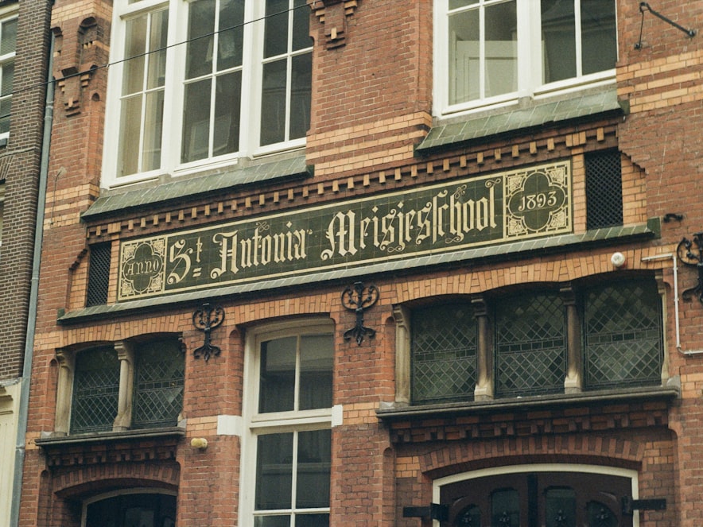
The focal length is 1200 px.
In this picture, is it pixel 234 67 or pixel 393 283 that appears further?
pixel 234 67

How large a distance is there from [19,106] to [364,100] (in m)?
5.92

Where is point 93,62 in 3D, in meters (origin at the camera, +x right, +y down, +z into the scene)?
(-3.40, -2.65, 15.76)

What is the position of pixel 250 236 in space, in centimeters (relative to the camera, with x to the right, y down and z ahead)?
(-116, -31, 1371)

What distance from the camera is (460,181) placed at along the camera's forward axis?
12.2 meters

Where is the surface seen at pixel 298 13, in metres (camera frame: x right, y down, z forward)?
(-0.63, -3.00, 14.32)

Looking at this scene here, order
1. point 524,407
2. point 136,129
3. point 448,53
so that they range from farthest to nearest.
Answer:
point 136,129 > point 448,53 > point 524,407

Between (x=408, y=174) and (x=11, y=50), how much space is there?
7.70 meters

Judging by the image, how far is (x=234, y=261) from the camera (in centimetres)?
1375

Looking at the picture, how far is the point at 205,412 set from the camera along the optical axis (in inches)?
528

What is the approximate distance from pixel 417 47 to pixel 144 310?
4.50m

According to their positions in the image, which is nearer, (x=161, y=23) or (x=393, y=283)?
(x=393, y=283)

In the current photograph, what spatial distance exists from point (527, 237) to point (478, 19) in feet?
8.89

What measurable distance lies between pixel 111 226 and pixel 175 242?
109 centimetres

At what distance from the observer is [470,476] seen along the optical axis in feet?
38.1

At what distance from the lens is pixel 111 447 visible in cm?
1409

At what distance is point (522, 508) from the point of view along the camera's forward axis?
1120 cm

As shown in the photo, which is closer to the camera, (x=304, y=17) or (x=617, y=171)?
(x=617, y=171)

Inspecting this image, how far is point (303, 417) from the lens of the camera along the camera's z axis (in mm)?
13014

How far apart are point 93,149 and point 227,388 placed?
417 cm

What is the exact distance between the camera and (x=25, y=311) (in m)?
15.6

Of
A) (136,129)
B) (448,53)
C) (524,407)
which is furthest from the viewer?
(136,129)

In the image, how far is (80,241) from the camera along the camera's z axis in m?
15.2
